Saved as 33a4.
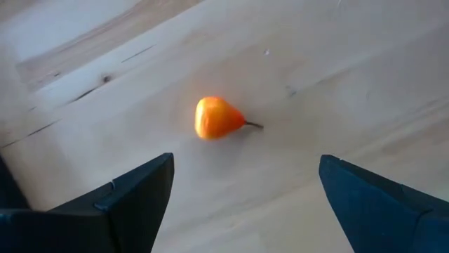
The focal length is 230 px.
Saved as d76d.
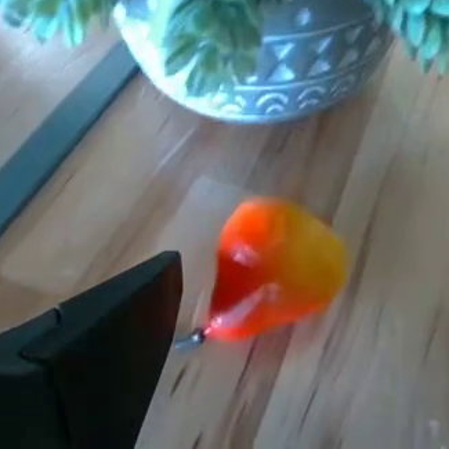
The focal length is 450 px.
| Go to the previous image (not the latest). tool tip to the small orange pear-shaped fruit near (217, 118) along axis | 2 inches |
